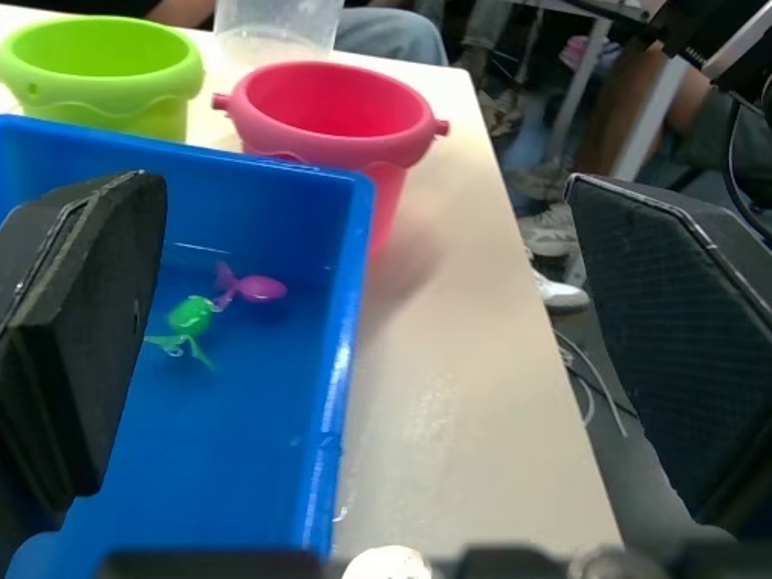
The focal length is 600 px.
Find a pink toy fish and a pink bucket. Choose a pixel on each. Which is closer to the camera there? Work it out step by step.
Pink toy fish: pixel (259, 289), depth ≈ 30.0 cm
Pink bucket: pixel (320, 113), depth ≈ 38.2 cm
Comparison: 30.0 < 38.2
Closer to the camera: pink toy fish
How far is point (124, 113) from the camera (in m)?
0.317
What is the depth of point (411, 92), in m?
0.348
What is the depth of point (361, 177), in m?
0.283
